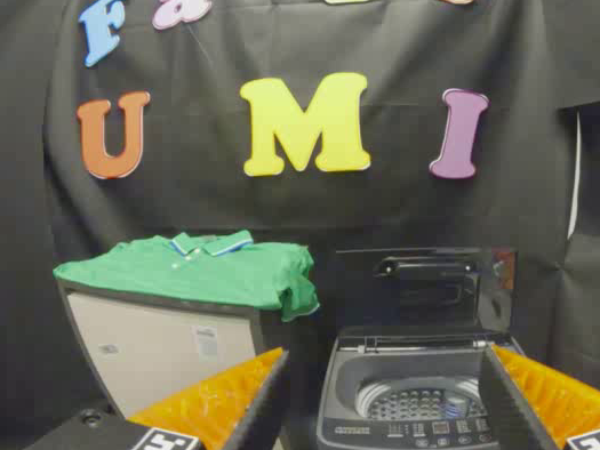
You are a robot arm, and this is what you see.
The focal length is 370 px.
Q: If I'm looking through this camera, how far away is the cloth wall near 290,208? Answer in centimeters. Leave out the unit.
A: 108.3
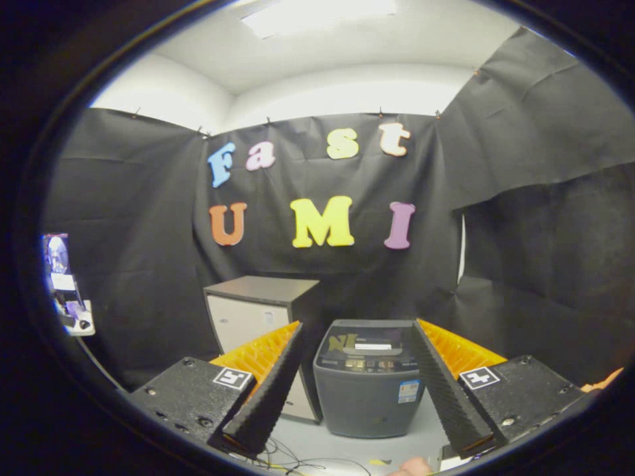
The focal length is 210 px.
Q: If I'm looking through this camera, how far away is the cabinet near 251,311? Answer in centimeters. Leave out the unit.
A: 61.6
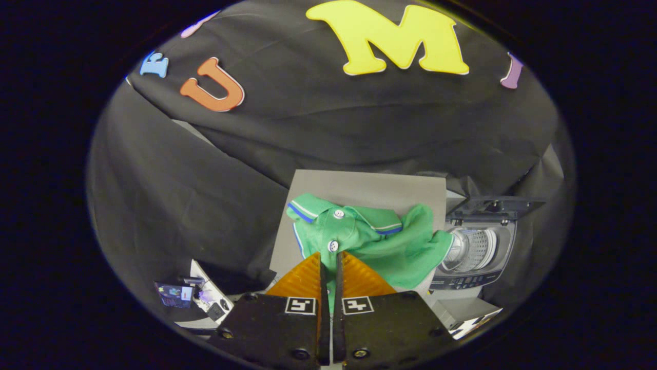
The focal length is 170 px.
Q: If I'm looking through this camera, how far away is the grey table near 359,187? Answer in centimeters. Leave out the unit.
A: 35.2
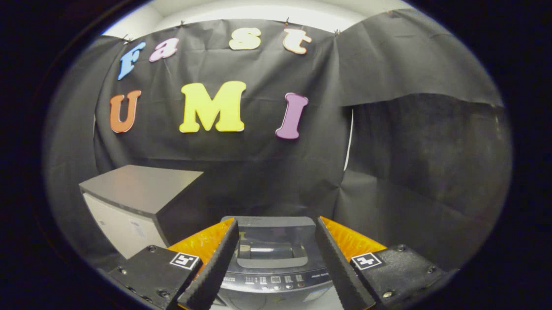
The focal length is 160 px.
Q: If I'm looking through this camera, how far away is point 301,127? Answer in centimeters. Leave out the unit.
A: 82.9
